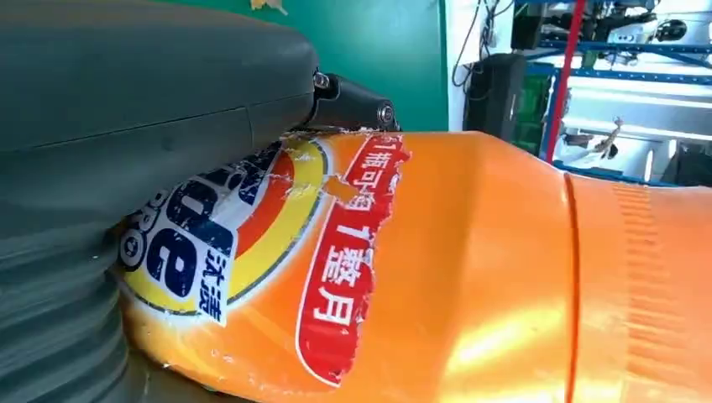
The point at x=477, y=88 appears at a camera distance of 91.7 centimetres.
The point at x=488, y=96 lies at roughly 92.4 centimetres from the camera.
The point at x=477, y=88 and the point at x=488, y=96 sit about 3.7 centimetres from each other.
